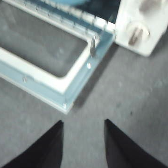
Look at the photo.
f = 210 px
### Which would the camera see as farther away: the surface at (x=129, y=112) or the surface at (x=23, y=82)?
the surface at (x=129, y=112)

### Distance of the surface at (x=101, y=91) from the lens? Give it in millimetres. A rough figure will do.
about 364 millimeters

### the depth at the surface at (x=153, y=11)? Give it in millimetres. A rough figure will do.
about 272 millimeters

